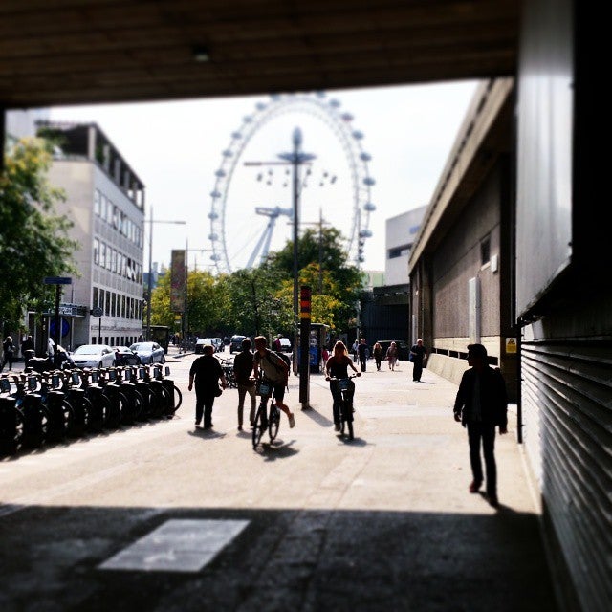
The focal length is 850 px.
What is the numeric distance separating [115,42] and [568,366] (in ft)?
17.4

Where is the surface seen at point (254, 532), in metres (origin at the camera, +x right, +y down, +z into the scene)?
(-0.45, 2.00, 7.56)

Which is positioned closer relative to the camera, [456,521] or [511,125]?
[456,521]

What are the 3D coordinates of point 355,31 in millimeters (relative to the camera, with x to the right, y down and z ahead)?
(460, -2570, 7977)

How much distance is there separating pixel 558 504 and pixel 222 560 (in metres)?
2.59

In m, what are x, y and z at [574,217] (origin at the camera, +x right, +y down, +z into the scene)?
(1.33, -0.44, 4.24)

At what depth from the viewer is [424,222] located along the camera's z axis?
133ft

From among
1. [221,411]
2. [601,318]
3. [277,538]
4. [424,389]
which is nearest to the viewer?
[601,318]

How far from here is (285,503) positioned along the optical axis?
894cm

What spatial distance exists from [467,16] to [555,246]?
10.7 feet

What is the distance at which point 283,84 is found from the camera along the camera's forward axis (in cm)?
966

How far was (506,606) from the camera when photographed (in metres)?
5.50

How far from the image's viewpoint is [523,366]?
13836 millimetres

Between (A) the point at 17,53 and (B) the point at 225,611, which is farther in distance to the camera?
(A) the point at 17,53

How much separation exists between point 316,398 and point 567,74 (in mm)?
20756

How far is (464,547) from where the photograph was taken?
279 inches

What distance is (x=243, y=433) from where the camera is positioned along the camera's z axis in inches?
616

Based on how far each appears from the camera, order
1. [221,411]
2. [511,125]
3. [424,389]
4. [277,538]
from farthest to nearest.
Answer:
[424,389]
[221,411]
[511,125]
[277,538]

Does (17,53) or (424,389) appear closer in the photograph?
(17,53)

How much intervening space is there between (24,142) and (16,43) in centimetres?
113

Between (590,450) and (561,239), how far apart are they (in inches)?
48.0

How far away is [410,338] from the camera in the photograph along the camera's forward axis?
62.0 metres

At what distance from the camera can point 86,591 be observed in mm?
5797
